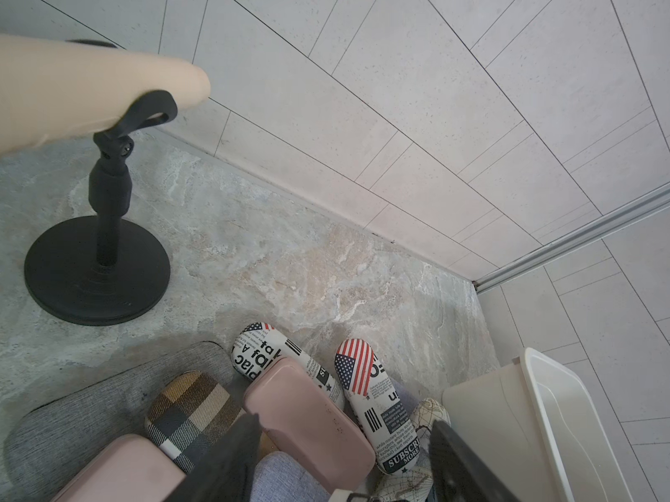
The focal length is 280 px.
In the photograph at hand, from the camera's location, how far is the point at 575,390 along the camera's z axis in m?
0.470

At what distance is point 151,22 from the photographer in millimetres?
354

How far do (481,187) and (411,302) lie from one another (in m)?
0.258

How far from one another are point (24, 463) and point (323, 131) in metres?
0.457

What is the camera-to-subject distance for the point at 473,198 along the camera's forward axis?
0.568 m

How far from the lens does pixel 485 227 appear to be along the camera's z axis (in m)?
0.637

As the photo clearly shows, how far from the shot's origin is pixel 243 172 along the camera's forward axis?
47.4 centimetres

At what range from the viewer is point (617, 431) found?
508 mm

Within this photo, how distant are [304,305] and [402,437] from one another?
20.9cm

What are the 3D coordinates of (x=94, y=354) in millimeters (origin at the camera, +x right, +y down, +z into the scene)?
(-222, 90, 265)

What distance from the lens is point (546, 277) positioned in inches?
27.42

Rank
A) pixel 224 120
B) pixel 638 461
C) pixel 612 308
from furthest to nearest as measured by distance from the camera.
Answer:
pixel 612 308 → pixel 638 461 → pixel 224 120

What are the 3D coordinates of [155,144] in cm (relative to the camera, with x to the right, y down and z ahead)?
(-24.8, -13.8, 40.8)

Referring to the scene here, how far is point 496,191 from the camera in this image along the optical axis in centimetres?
55.6

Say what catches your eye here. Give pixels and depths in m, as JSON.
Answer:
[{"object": "black stand", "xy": [100, 260], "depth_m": 0.282}]

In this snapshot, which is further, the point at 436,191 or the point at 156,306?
the point at 436,191

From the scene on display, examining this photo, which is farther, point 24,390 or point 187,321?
point 187,321

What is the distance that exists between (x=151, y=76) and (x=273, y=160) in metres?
0.334
